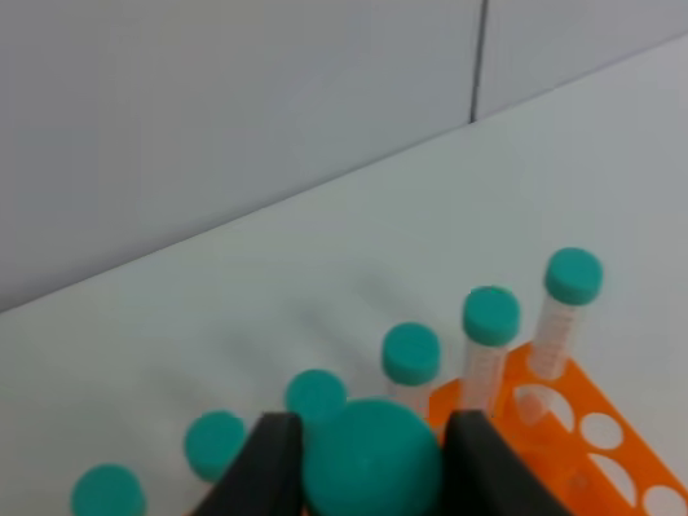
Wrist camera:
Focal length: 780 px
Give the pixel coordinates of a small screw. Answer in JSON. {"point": null}
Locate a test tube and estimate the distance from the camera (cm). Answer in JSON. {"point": [374, 468], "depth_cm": 11.0}
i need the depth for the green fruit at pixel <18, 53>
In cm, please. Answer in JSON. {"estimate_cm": null}
